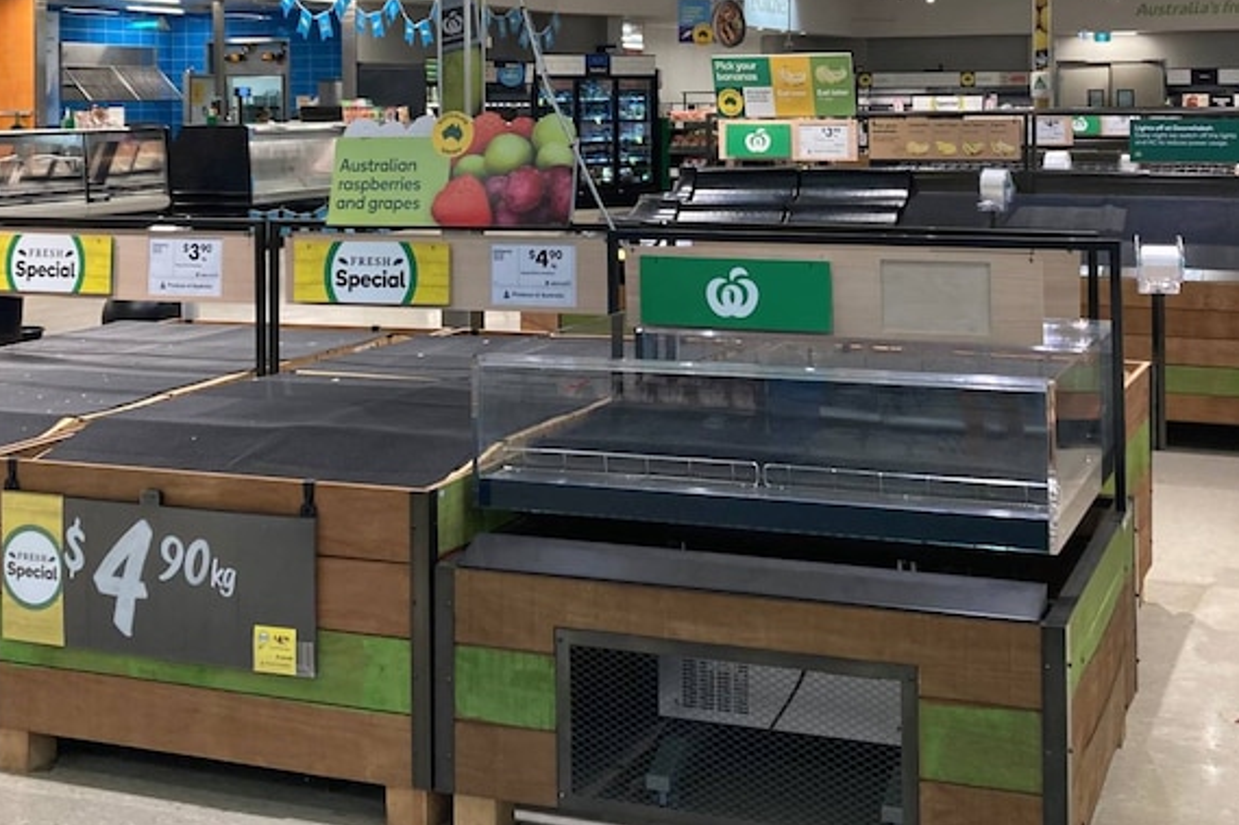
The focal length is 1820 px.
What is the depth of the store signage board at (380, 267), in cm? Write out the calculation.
Opposite edges: (291, 269), (451, 275)
Physical span ≈ 36.9 cm
Apparent span = sqrt((451 - 291)^2 + (275 - 269)^2) = 160 px
Distance = focal length * physical span / apparent span = 1820 * 36.9 / 160 = 419.7 cm
